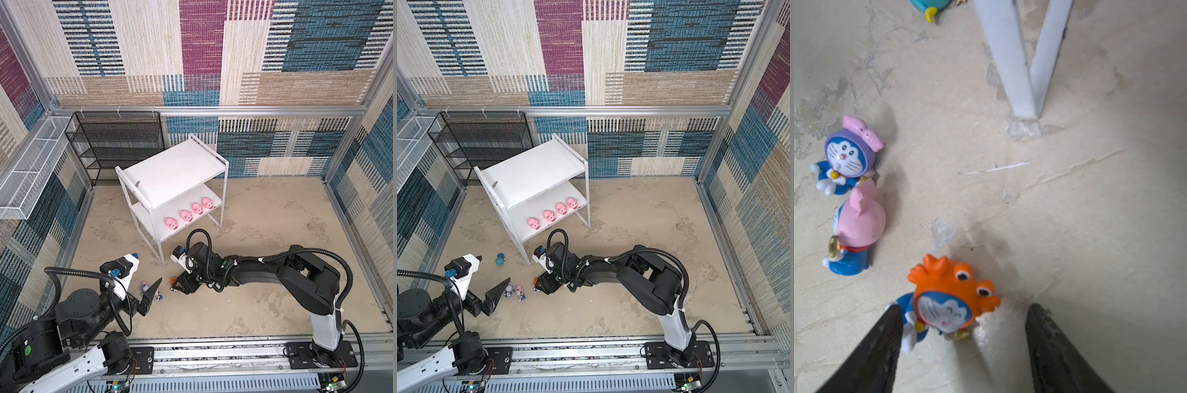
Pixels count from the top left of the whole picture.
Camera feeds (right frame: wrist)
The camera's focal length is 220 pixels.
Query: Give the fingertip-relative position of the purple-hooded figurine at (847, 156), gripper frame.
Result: Left: 6.9 centimetres; up: 4.6 centimetres; forward: 6.7 centimetres
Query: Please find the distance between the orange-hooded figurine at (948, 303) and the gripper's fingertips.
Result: ~1.4 centimetres
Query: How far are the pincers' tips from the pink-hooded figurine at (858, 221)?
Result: ~7.2 centimetres
